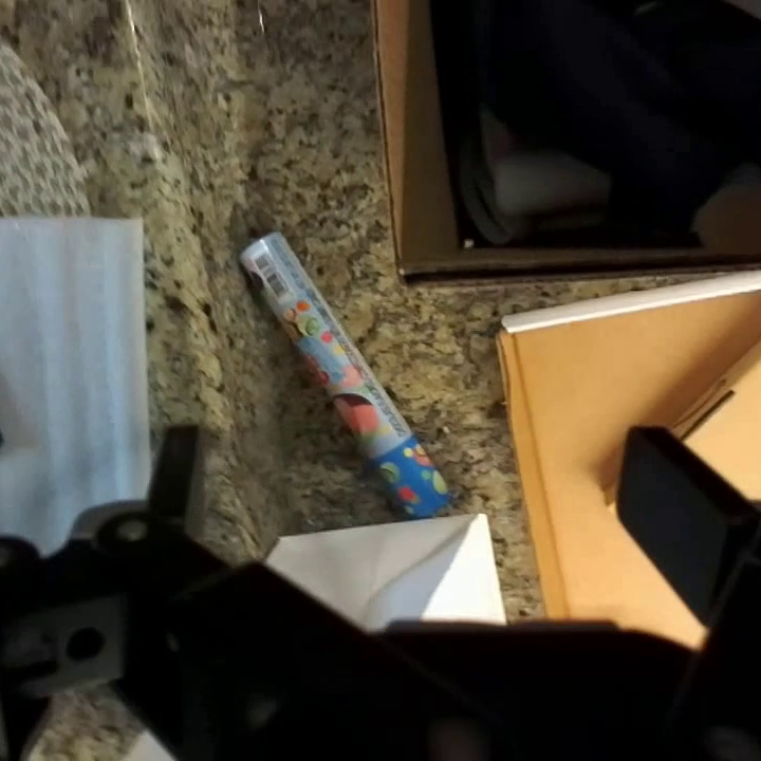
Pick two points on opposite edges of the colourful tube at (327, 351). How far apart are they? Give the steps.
Real size ≈ 23.0 cm
Edges: (254, 241), (435, 515)
Size in pixels = √((435 - 254)² + (515 - 241)²) = 328 px
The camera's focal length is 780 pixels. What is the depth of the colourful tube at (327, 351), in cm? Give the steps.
Depth = focal length × real size / size in pixels = 780 × 23.0 / 328 = 54.7 cm
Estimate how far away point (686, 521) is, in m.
0.14
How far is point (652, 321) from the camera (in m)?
0.49
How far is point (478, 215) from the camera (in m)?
0.35
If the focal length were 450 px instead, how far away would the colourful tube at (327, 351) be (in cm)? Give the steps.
Depth = focal length × real size / size in pixels = 450 × 23.0 / 328 = 31.6 cm
